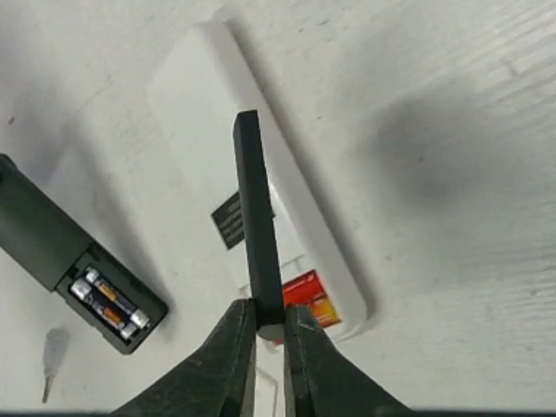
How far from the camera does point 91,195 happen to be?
1.153ft

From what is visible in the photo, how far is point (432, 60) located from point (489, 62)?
0.058 ft

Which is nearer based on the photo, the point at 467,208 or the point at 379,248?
the point at 467,208

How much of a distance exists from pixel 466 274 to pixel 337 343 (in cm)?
6.8

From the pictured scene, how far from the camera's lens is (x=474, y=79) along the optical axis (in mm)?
166

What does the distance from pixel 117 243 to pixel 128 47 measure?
0.383 feet

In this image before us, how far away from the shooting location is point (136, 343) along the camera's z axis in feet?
1.010

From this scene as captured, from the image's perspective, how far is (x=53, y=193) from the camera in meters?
0.391

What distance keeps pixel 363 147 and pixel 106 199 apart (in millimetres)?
192

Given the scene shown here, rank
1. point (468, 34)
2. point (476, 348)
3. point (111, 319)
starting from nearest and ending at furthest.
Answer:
point (468, 34) < point (476, 348) < point (111, 319)

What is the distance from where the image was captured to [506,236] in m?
0.169

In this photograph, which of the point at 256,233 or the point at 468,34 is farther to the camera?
the point at 468,34

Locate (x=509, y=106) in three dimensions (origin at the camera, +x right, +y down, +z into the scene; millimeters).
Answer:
(64, -28, 160)

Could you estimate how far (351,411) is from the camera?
77 mm

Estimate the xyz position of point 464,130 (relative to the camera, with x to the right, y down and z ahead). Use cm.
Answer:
(5.5, -2.3, 17.1)

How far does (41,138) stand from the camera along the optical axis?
0.381 metres

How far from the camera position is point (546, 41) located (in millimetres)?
150

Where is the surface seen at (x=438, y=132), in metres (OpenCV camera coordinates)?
(0.049, -0.023, 0.178)

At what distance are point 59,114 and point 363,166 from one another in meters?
0.227

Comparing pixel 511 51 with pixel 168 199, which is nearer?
pixel 511 51

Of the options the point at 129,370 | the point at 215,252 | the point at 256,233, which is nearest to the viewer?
the point at 256,233

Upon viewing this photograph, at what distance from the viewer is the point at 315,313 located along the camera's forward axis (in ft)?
0.702

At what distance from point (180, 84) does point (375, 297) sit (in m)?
0.113
